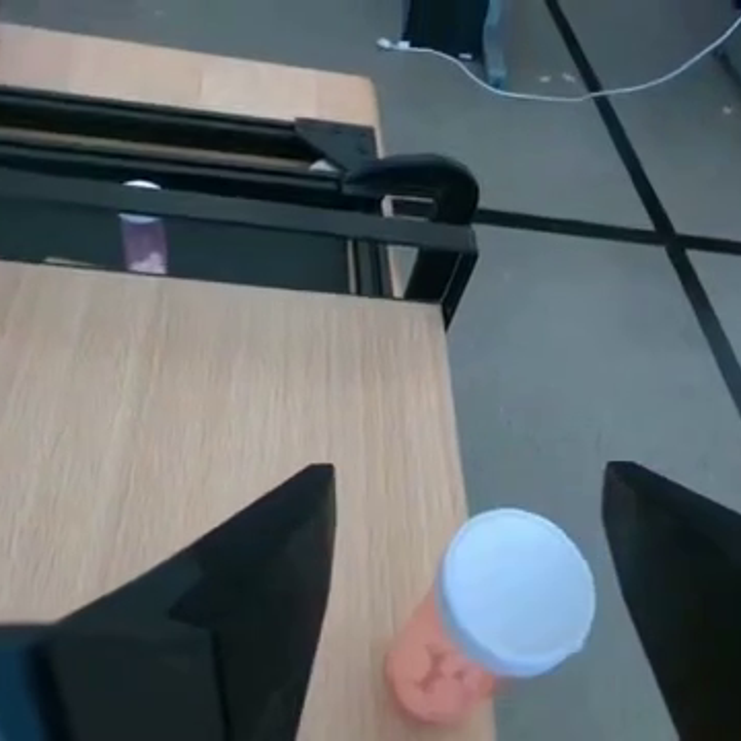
Q: Determine the displacement, expressed in the gripper frame, that brings the fingertips to the upright pink medicine bottle @ (509, 597).
A: Approximately 0.7 cm right, 1.8 cm down and 0.6 cm back.
